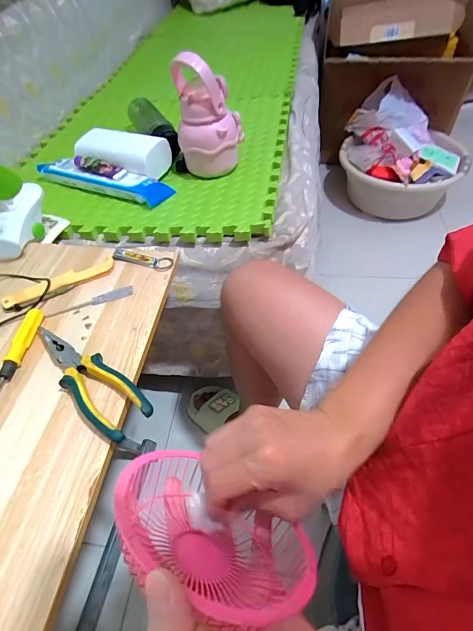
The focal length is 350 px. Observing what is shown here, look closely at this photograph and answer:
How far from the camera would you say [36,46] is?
967 millimetres

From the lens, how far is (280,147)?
0.775 m

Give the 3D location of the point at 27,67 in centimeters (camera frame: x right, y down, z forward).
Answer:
(-53.9, -63.9, 91.1)

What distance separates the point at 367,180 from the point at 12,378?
3.943 feet

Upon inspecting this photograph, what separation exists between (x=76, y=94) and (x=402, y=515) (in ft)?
4.425

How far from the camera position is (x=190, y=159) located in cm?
72.9

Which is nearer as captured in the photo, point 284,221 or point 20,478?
point 20,478

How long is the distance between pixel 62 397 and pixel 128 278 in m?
0.200

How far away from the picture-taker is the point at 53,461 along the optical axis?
349 mm

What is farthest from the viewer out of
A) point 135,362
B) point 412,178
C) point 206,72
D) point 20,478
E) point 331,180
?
point 331,180

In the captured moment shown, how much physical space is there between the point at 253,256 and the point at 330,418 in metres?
0.386

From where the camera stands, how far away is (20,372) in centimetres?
41.5

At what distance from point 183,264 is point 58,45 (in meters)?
0.924

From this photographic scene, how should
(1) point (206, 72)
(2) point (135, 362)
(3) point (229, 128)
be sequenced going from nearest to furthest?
(2) point (135, 362), (1) point (206, 72), (3) point (229, 128)

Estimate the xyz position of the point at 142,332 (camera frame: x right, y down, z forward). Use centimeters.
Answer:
(-11.9, 2.1, 44.9)

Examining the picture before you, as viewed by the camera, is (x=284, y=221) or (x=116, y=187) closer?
(x=284, y=221)

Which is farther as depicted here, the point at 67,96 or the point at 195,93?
the point at 67,96

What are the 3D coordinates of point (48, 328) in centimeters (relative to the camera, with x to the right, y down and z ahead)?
(-24.5, 1.7, 45.9)

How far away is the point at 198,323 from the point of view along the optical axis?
2.248 feet

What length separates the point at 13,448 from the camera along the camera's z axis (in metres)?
0.360

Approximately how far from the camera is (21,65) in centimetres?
88.3

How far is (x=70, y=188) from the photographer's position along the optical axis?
0.752 meters

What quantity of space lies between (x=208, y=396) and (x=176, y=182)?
48.4 cm
